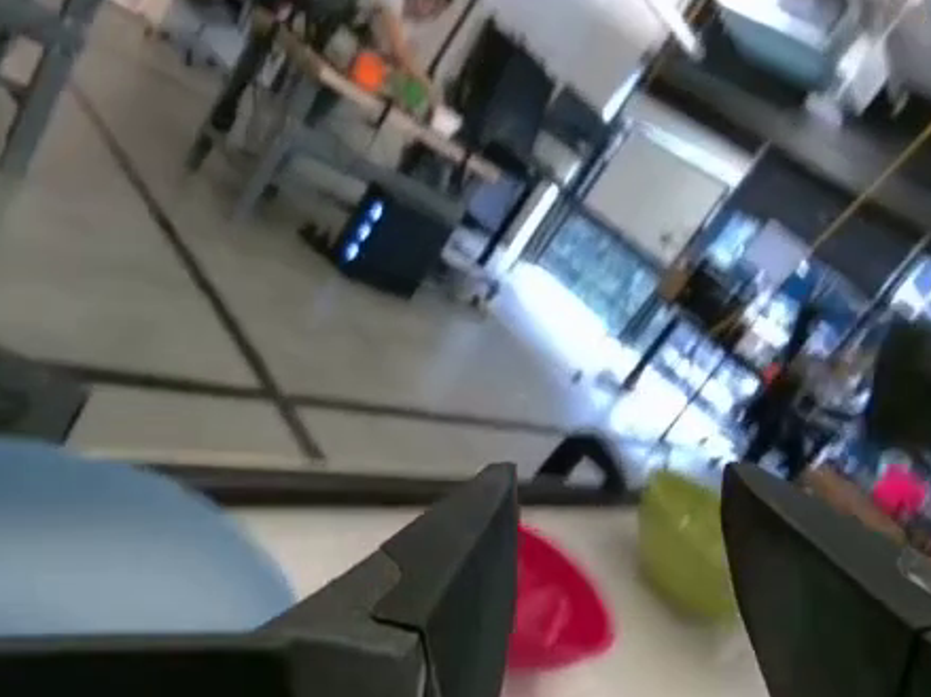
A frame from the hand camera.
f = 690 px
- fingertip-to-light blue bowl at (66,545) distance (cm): 28.5
